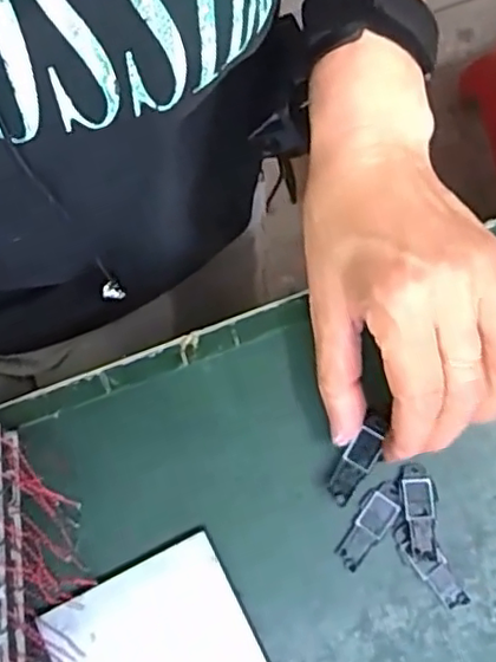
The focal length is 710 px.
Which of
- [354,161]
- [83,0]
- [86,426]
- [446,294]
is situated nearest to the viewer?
[83,0]

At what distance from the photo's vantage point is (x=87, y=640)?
1.002 feet

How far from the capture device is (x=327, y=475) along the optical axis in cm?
32.1

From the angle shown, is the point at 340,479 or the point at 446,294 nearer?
the point at 446,294

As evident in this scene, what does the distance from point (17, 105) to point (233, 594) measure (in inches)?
8.63

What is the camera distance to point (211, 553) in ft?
1.032

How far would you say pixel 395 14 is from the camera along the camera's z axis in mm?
299

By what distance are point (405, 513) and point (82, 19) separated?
239 mm

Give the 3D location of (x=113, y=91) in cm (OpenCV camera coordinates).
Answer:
(-3.7, -6.7, 19.6)

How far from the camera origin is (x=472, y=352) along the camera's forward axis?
278 millimetres

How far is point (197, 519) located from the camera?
31.9cm

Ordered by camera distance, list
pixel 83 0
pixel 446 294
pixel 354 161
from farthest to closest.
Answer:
pixel 354 161 > pixel 446 294 > pixel 83 0

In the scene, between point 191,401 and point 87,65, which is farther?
point 191,401

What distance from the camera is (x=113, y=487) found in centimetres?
32.5

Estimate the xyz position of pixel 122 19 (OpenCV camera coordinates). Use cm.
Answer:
(-3.3, -8.1, 18.3)

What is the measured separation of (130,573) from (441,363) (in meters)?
0.160

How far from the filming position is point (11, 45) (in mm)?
180

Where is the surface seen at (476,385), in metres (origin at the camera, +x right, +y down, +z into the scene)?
(0.090, 0.022, 0.284)

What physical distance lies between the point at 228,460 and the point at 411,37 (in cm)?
20.2

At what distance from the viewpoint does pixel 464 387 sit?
281mm

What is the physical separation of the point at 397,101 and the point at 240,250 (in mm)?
196

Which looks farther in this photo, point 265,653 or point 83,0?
point 265,653

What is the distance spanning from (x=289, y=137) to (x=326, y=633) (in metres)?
0.227
